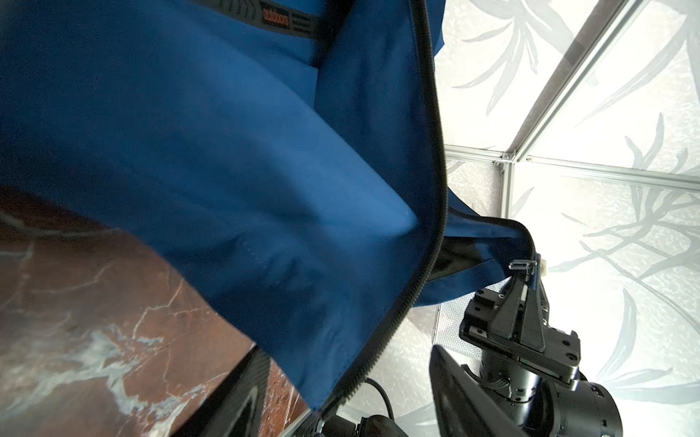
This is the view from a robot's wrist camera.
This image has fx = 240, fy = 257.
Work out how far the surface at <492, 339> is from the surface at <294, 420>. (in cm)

Roughly 26.6 centimeters in a straight line.

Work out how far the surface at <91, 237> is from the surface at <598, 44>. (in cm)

Roughly 76.3 centimeters in a straight line.

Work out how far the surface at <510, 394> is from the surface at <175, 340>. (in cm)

Roughly 31.1 centimeters in a straight line.

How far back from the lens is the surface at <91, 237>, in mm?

It's roughly 85 millimeters from the lens.

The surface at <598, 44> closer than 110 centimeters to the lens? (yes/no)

yes

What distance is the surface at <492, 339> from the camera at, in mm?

Looks like 247 millimeters.

